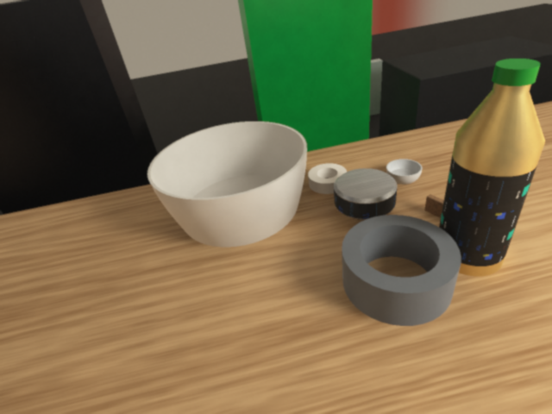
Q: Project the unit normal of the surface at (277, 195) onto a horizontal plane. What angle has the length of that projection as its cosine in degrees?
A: 9°
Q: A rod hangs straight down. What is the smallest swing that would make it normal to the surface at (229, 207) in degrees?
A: 82°
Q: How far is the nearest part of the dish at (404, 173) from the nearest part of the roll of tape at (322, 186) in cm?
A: 6 cm
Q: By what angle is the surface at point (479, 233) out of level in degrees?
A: 90°
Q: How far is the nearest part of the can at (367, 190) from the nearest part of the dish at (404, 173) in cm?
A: 2 cm
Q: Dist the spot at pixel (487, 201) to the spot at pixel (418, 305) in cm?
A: 11 cm
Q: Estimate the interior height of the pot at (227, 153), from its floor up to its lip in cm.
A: 9 cm
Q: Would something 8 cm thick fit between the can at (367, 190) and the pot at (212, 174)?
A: No
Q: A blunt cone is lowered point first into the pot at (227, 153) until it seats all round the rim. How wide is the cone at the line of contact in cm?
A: 21 cm
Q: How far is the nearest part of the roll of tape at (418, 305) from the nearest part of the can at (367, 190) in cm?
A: 5 cm
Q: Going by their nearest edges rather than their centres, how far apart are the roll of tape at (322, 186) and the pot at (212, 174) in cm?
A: 2 cm
